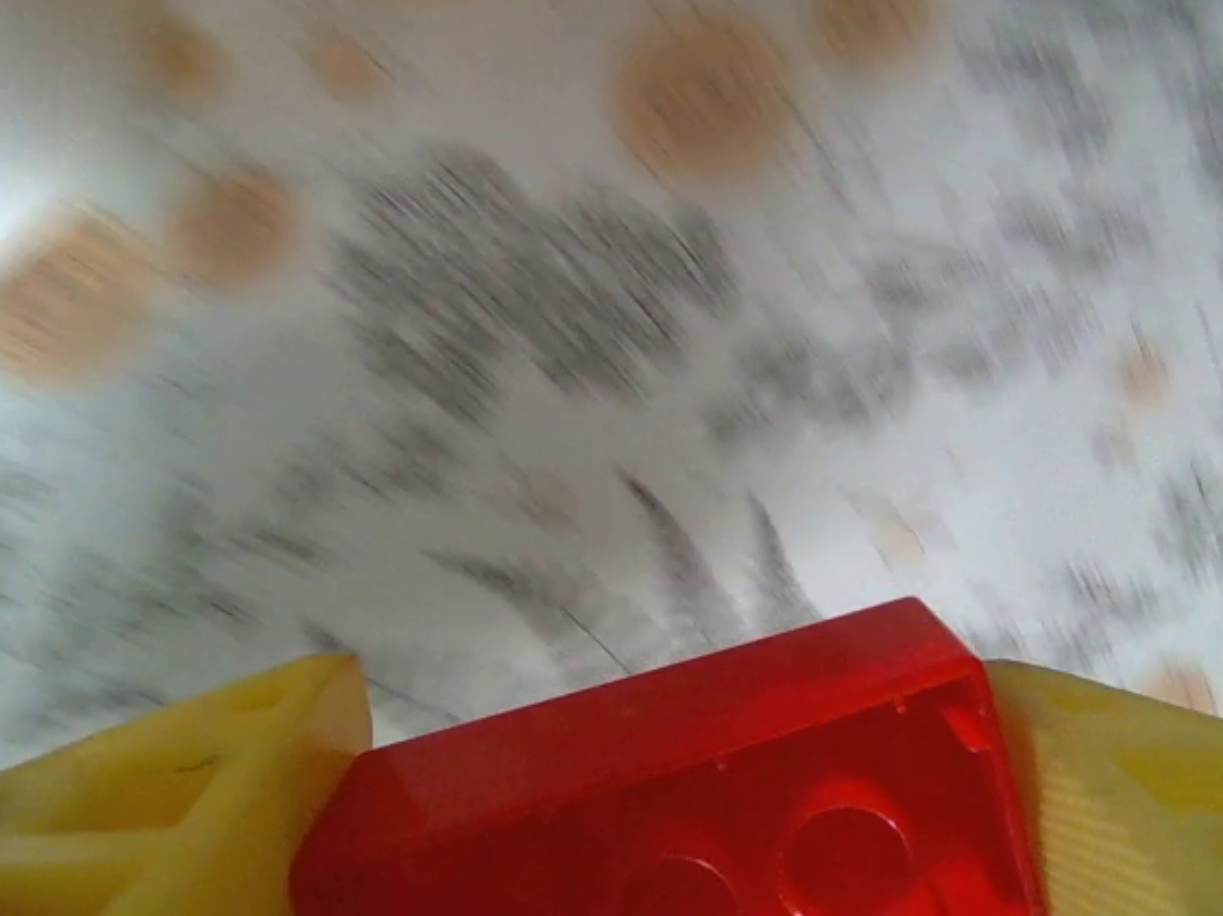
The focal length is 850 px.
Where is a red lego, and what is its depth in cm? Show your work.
Pixel: (809, 773)
Opposite edges: (360, 757), (1006, 757)
Size in pixels = 1006 − 360 = 646 px
Actual size ≈ 5.4 cm
Depth = focal length × actual size ÷ size in pixels = 850 × 5.4 ÷ 646 = 7.1 cm
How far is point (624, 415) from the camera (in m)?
0.180
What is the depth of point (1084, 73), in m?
0.185
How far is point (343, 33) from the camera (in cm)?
18.7
